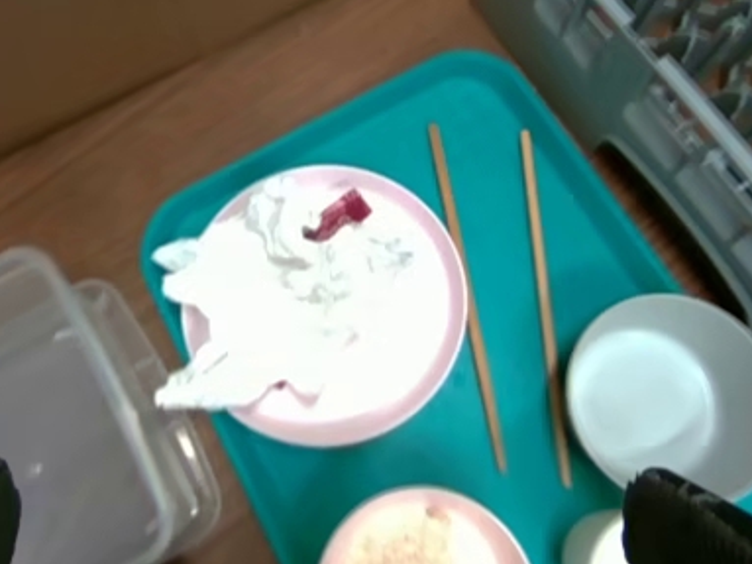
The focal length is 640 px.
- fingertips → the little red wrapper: 12.8 inches
